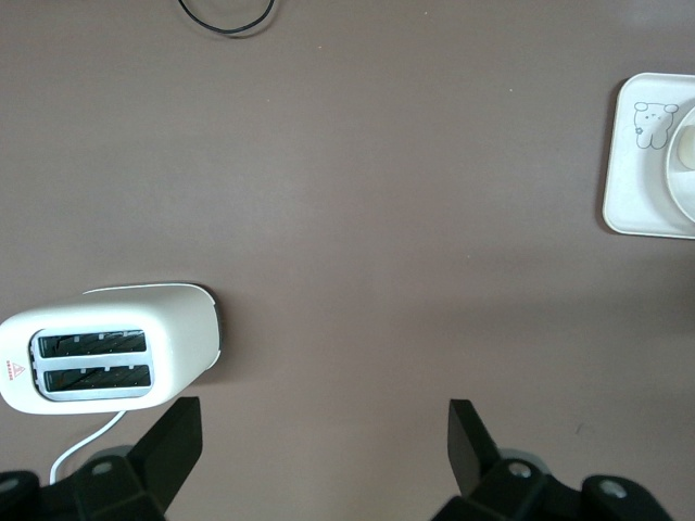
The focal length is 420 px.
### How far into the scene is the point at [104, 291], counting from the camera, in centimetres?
around 62.6 centimetres

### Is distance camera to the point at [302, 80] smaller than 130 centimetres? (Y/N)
Y

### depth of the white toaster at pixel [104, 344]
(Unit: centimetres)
around 51.9 centimetres

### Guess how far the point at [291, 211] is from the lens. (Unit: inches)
around 24.4 inches

